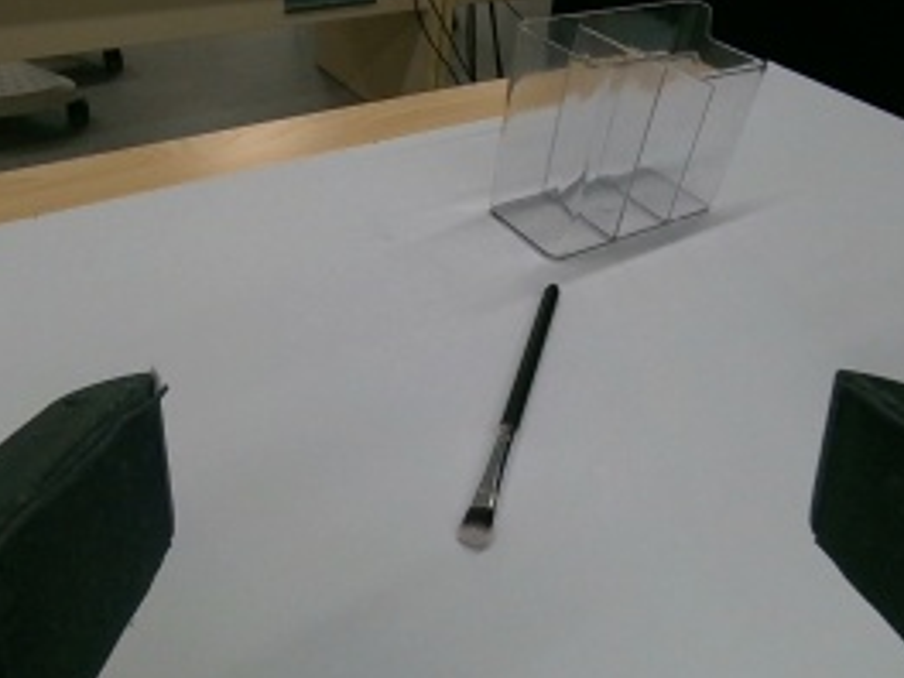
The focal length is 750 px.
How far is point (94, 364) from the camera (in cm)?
29.9
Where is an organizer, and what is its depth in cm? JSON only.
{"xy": [635, 94], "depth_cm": 33.3}
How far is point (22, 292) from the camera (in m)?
0.329
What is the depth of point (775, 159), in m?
0.497
